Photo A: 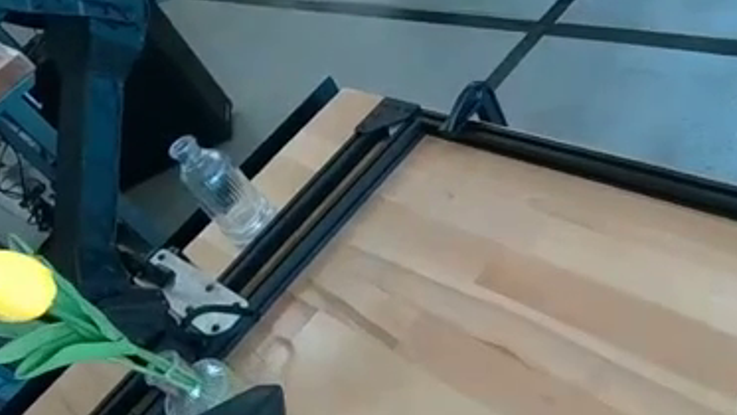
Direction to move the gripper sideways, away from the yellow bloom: right.
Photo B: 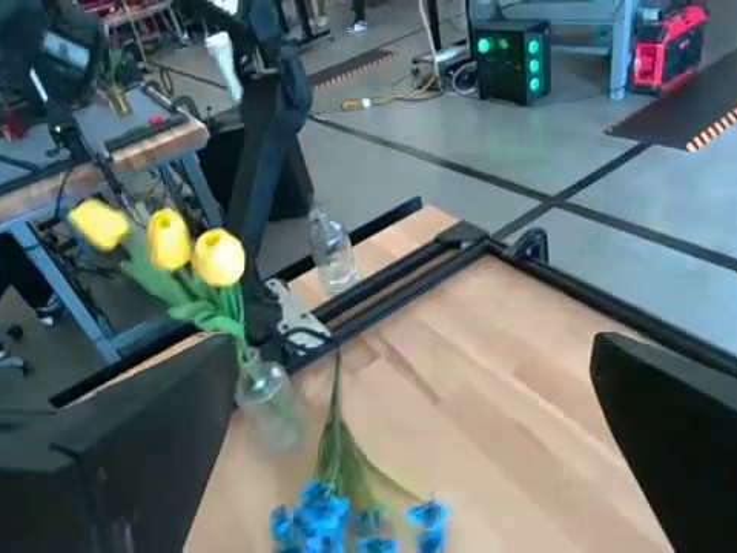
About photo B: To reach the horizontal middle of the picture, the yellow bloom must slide right.
